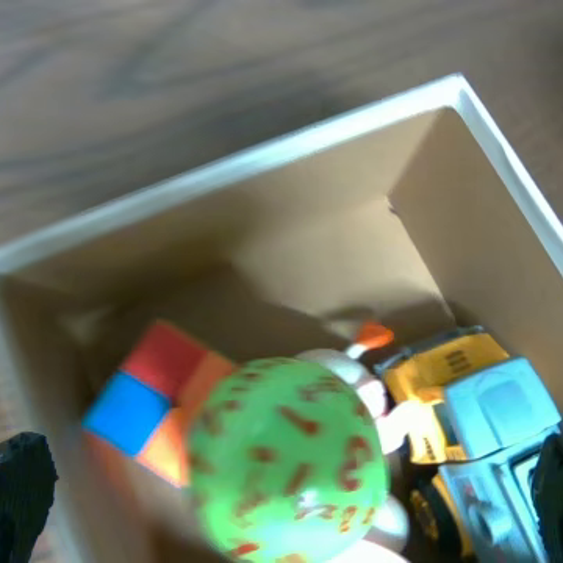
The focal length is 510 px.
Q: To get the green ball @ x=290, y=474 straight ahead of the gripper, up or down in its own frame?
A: down
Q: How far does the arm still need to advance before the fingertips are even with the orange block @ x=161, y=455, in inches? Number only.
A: 2.7
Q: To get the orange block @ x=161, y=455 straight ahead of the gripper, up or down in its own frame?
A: down
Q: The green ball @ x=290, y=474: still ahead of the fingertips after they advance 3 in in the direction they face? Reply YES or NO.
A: NO
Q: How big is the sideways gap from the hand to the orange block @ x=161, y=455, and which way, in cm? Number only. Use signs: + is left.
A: 4.4
